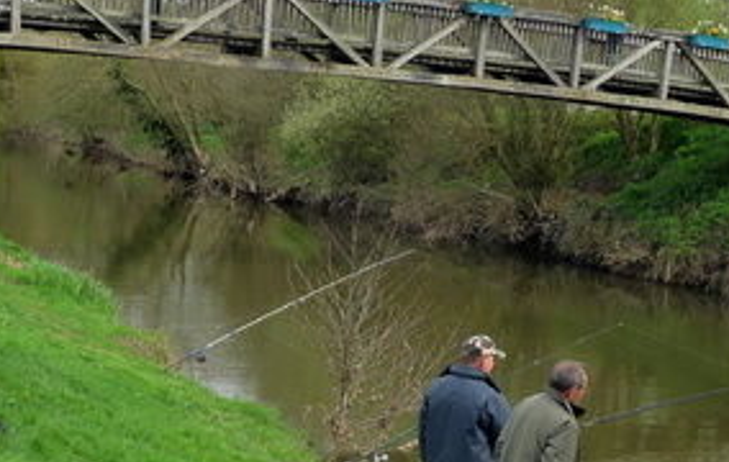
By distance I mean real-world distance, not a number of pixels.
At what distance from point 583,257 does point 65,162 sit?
26156 mm

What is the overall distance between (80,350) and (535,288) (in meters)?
14.4

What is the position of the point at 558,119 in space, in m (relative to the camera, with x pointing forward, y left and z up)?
(32.50, -4.87, 2.80)

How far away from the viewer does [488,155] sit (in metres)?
34.9

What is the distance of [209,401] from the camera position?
13.2 m

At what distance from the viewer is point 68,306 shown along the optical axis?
17.0 metres

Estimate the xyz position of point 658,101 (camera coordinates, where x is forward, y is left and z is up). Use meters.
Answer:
(26.81, -6.11, 2.69)

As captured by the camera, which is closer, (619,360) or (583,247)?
(619,360)

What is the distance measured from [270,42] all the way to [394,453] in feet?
39.2

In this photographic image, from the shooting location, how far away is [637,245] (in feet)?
96.0

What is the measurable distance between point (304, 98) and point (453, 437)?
31.0 metres

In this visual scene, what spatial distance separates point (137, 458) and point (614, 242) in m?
21.9

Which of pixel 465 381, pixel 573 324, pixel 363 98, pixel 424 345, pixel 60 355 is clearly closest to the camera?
pixel 465 381

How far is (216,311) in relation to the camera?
20.8m

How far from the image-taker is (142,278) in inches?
950

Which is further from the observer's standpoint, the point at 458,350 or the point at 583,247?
the point at 583,247

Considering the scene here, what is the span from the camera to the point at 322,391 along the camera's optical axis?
1558cm

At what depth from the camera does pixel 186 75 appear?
41.5 metres

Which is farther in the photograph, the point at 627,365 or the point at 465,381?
the point at 627,365

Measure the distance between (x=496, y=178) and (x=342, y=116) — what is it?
197 inches

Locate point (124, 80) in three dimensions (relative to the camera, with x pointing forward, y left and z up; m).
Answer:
(43.99, 8.06, 5.03)

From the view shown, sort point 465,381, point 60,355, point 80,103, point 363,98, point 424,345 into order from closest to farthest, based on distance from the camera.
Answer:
point 465,381, point 60,355, point 424,345, point 363,98, point 80,103

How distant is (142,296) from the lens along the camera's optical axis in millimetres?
21970
